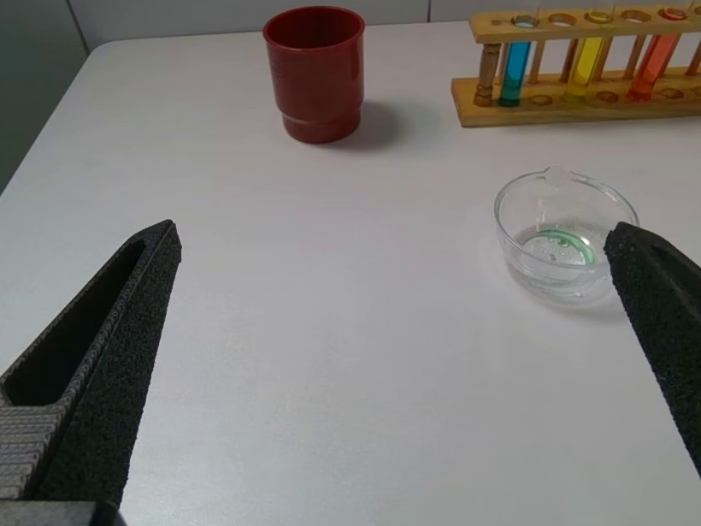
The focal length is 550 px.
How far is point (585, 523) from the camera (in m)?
0.263
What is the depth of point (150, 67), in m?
0.589
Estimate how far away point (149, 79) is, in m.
0.572
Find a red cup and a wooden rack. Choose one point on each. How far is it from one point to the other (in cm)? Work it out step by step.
Red cup: at (314, 34), depth ≈ 48.2 cm
Wooden rack: at (690, 90), depth ≈ 49.5 cm
Gap in the image plane ≈ 34.2 cm
Depth gap = 49.5 - 48.2 = 1.3 cm
Straight-line distance = sqrt(gap in the image plane^2 + depth gap^2) = sqrt(34.2^2 + 1.3^2) = 34.2 cm
